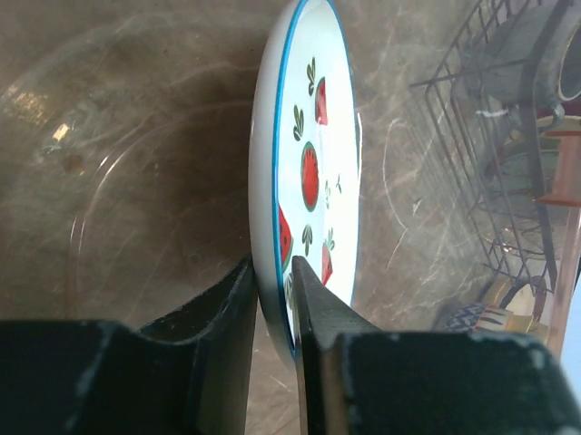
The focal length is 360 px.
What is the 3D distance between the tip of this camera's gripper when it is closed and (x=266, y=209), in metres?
0.037

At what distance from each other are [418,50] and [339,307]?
341 mm

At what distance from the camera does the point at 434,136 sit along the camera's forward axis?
39.6 centimetres

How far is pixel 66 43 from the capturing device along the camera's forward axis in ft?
0.531

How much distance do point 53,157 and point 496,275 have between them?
2.108 ft

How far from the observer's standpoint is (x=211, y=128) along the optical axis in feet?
0.711

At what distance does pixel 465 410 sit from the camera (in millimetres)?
29

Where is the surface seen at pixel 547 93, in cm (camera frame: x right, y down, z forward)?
(25.6, -12.5, 34.7)

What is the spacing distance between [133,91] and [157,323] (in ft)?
0.489

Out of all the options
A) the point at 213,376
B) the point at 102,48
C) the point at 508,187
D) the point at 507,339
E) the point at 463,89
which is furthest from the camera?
the point at 508,187

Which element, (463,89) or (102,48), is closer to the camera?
(102,48)

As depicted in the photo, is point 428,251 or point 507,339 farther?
point 428,251

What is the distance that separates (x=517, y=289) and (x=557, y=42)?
0.365 metres

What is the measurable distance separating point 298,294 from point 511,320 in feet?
1.410

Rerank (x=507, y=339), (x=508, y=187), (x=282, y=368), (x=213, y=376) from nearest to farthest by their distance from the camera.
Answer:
(x=507, y=339) → (x=213, y=376) → (x=282, y=368) → (x=508, y=187)

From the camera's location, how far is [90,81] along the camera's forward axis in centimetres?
17.1

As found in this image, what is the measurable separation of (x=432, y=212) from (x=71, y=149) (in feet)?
1.234

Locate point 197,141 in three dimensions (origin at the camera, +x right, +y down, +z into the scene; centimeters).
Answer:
(-5.5, -4.7, 21.2)

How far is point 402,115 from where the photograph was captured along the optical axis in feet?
1.146

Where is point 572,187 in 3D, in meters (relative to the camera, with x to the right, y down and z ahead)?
(0.178, -0.021, 0.220)

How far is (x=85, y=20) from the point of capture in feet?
0.541

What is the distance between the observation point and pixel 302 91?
0.607 ft

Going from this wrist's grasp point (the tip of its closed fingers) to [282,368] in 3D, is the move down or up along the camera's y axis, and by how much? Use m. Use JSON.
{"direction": "down", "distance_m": 0.106}

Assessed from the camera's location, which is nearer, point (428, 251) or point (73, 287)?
point (73, 287)

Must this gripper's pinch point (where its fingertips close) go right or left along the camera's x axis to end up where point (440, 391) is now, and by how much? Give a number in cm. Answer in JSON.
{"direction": "right", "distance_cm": 1.9}

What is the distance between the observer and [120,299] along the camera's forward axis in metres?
0.198

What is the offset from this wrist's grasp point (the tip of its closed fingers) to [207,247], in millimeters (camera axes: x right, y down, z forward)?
(-47, 0, 79)
